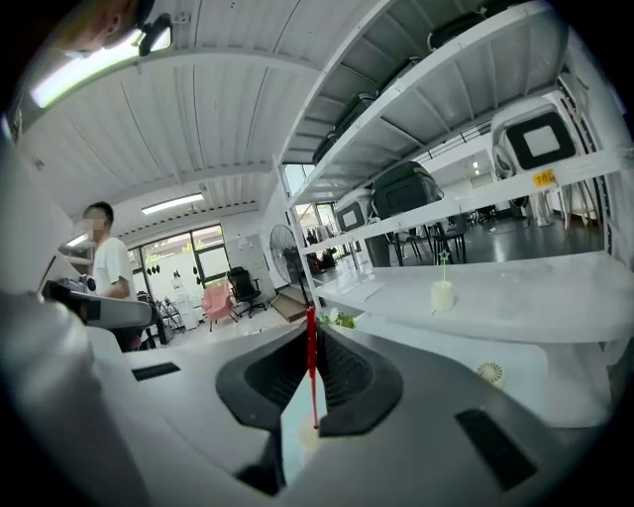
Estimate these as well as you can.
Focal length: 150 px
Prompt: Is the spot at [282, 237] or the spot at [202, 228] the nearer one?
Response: spot at [282, 237]

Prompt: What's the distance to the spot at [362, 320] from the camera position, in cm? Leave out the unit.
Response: 59.5

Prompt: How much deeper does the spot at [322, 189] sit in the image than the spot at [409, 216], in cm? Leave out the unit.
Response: 68.5

